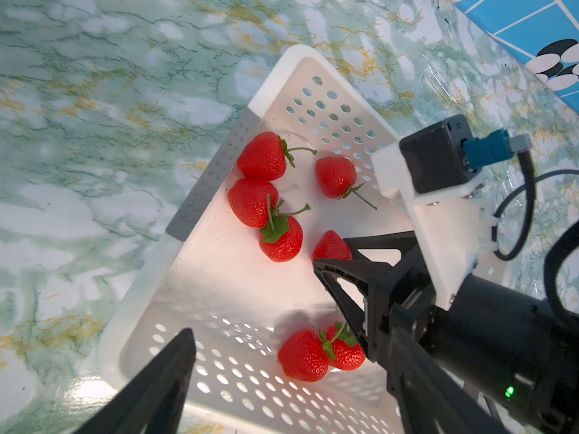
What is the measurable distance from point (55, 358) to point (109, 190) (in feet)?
0.36

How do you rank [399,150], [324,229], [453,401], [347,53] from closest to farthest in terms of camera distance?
1. [453,401]
2. [399,150]
3. [324,229]
4. [347,53]

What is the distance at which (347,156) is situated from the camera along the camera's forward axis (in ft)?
0.81

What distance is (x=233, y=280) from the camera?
22.0 centimetres

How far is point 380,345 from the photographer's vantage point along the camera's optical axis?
0.544 feet

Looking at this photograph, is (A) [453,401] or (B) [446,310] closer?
(A) [453,401]

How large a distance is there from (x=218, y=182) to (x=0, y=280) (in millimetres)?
157

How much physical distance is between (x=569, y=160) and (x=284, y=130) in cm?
70.6

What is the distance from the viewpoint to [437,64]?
1.170ft

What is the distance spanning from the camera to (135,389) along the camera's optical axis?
6.7cm

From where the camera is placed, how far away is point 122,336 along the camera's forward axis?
11.3 cm

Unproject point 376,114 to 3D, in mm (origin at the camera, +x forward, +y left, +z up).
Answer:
(189, -69, 76)

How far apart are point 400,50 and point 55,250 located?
0.42m

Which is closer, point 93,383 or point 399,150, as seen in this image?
point 399,150

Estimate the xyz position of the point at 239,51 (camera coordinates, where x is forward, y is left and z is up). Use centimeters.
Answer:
(22.7, 4.8, 15.0)

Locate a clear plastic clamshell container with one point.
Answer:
[436,93]

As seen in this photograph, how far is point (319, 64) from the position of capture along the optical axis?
16.6 centimetres

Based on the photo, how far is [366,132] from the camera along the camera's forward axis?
0.21 meters
